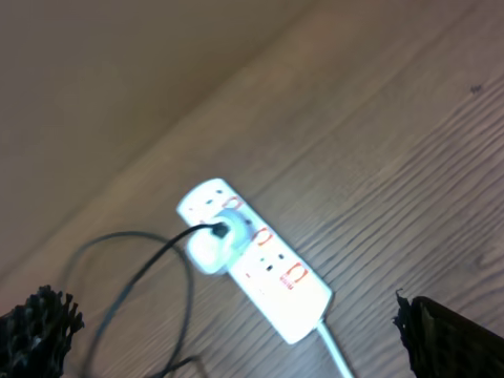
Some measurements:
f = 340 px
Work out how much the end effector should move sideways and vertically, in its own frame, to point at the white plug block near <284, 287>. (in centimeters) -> Right: 4.1 centimeters, then down: 16.7 centimeters.
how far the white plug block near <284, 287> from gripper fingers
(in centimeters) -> Around 26.8 centimeters.
